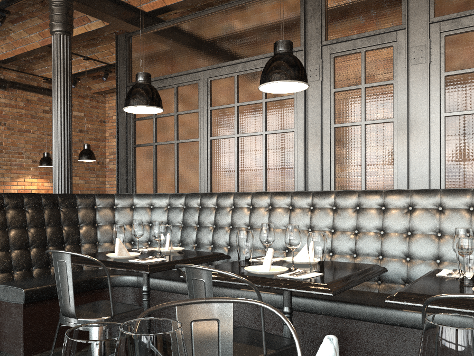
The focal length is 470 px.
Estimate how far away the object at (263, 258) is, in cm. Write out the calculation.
Endpoints: (250, 259), (283, 259)
Actual span: about 20.5 cm
Span in pixels = 283 - 250 = 33 px
Depth = focal length * actual span / span in pixels = 470 * 20.5 / 33 = 292.0 cm
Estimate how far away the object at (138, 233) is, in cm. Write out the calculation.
Endpoints: (138, 219), (138, 251)
Actual span: about 23.0 cm
Span in pixels = 251 - 219 = 32 px
Depth = focal length * actual span / span in pixels = 470 * 23.0 / 32 = 337.8 cm
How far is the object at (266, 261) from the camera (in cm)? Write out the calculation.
Endpoints: (245, 271), (273, 249)
Actual span: about 18.6 cm
Span in pixels = sqrt((273 - 245)^2 + (271 - 249)^2) = 36 px
Depth = focal length * actual span / span in pixels = 470 * 18.6 / 36 = 242.8 cm
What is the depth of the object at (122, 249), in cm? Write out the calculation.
Endpoints: (115, 238), (140, 254)
Actual span: about 19.8 cm
Span in pixels = sqrt((140 - 115)^2 + (254 - 238)^2) = 30 px
Depth = focal length * actual span / span in pixels = 470 * 19.8 / 30 = 310.2 cm
